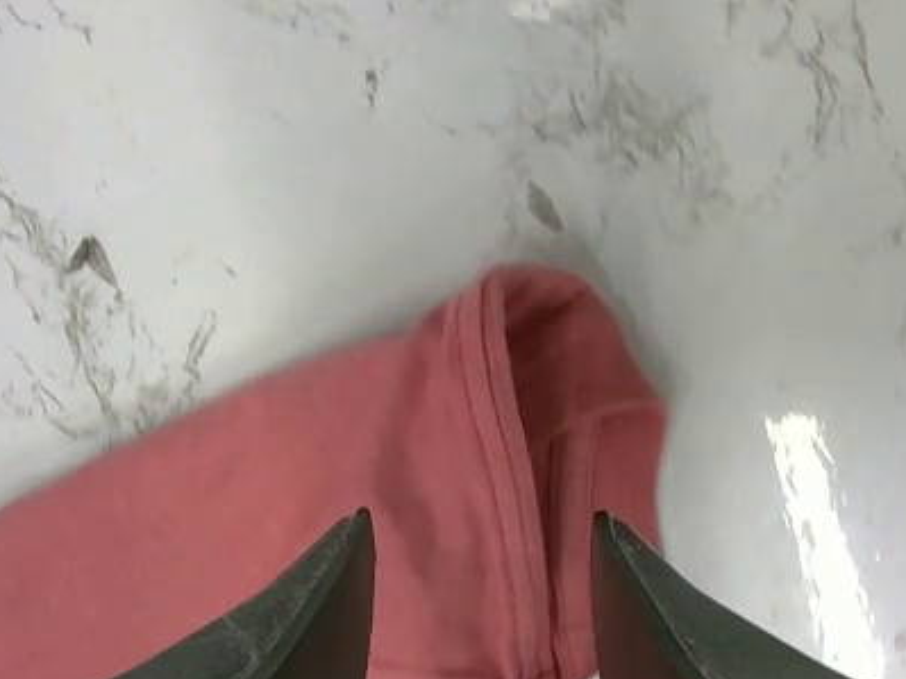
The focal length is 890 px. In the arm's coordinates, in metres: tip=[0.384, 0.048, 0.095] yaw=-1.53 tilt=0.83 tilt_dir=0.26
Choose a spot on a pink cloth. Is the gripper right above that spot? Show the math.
Pink cloth: pixel (482, 428)
Spot straight below the gripper: (551, 483)
Gap right in the picture ≈ -0.012 m
Gap up in the picture ≈ 0.016 m
Picture right, in the arm's axes = (cos(yaw), sin(yaw)) = (cos(-1.53), sin(-1.53)) = (0.041, -0.999)
Picture up, in the arm's axes = (-sin(yaw), cos(yaw)) = (0.999, 0.041)
Move = gap right × picture right + gap up × picture up = -0.012 × (0.041, -0.999) + 0.016 × (0.999, 0.041) = (0.015, 0.013) m
New position = tip + move = (0.384, 0.048) + (0.015, 0.013) = (0.399, 0.061) m
Length of the move = √(0.015² + 0.013²) = 0.01985 m
Lined up (within 0.02 m)? 0.01985 < 0.02, so yes
